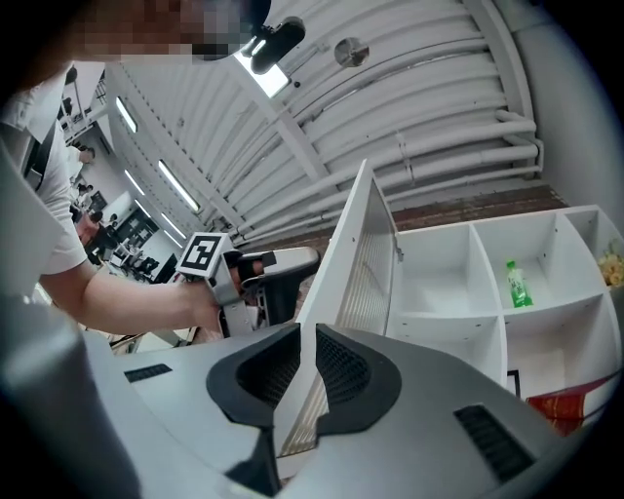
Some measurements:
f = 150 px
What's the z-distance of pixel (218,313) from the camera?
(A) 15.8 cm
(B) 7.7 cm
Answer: A
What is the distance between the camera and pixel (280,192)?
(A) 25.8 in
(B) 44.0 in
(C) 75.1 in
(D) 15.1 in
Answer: C
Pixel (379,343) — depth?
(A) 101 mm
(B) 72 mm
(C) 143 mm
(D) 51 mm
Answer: B
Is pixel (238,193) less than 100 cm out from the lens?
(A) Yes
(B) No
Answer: B
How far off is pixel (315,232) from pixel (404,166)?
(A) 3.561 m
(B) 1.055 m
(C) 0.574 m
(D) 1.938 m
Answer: B
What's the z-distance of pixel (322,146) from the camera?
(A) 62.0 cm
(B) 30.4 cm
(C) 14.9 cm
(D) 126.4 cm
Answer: D
